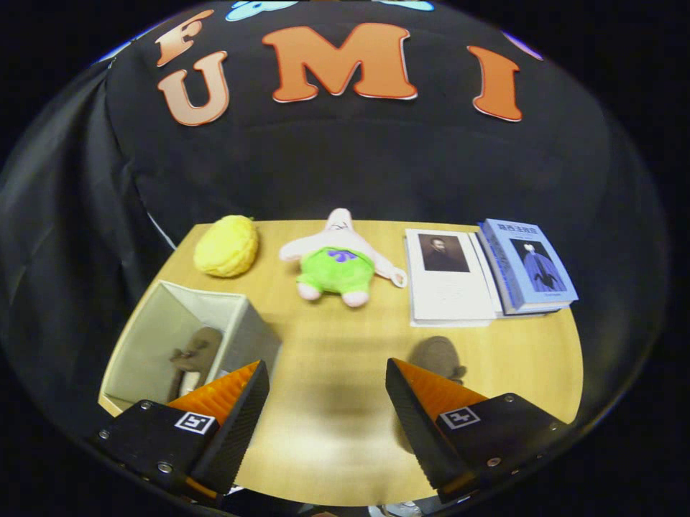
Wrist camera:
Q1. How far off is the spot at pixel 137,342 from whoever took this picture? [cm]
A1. approximately 23.5 centimeters

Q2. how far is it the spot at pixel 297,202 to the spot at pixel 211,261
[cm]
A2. approximately 36.6 centimeters

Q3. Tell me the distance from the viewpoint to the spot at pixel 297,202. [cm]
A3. approximately 72.0 centimeters

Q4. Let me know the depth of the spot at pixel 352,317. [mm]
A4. approximately 438 millimeters

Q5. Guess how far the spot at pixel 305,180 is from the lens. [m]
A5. approximately 0.658 meters

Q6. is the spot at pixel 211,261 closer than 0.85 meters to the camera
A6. yes

